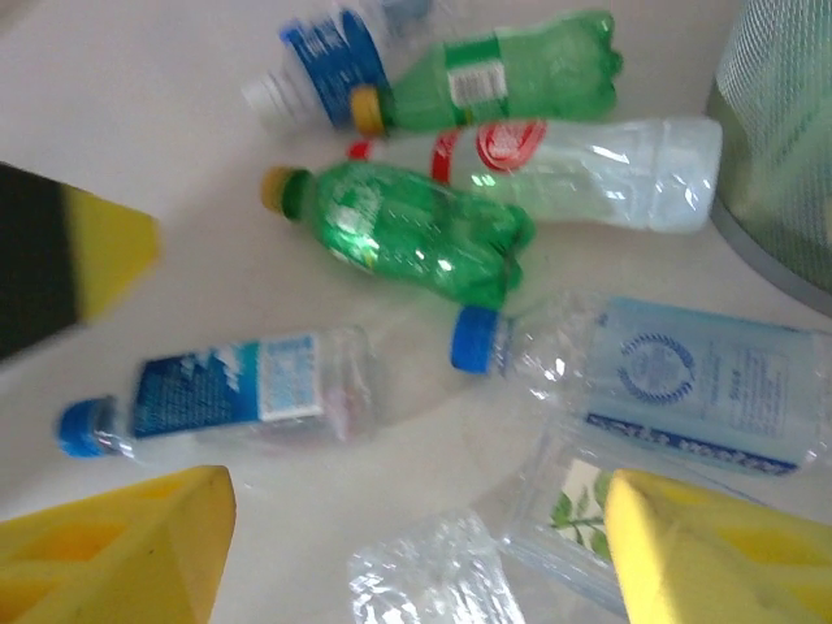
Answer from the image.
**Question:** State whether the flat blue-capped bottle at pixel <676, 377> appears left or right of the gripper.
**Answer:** Right.

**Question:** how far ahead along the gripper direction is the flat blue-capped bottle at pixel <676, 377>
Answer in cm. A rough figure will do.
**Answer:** 10 centimetres.

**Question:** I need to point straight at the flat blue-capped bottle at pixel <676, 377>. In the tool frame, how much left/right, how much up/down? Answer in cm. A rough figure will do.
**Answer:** Right: 10 centimetres and down: 4 centimetres.

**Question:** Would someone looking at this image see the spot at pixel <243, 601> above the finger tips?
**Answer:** No.

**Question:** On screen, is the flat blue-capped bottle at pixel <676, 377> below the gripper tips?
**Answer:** No.

